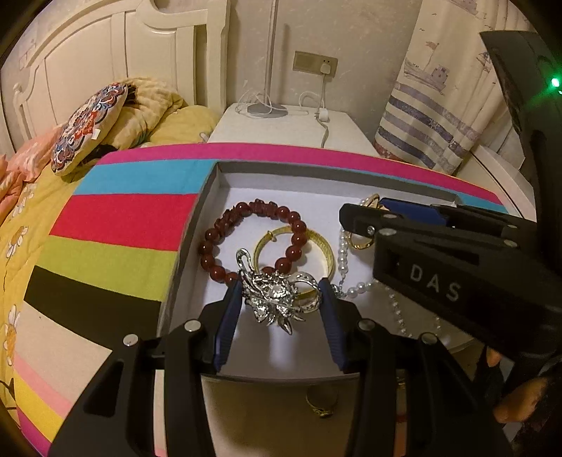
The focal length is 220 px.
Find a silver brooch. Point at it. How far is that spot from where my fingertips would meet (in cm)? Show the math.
Where the fingertips would meet: pixel (279, 287), depth ≈ 13.1 cm
Silver brooch: pixel (270, 294), depth ≈ 12.1 cm
Ahead = object depth - fingertip depth = 12.1 - 13.1 = -1.0 cm
Right of the fingertips ≈ -0.5 cm
Down from the fingertips ≈ 0.1 cm
Total distance = sqrt(ahead^2 + right^2 + down^2) = sqrt((-1.0)^2 + (-0.5)^2 + 0.1^2) = 1.1 cm
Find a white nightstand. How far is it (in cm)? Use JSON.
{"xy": [297, 129], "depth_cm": 63.6}
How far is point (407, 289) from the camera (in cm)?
6.0
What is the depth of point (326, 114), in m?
0.682
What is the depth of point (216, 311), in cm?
8.9
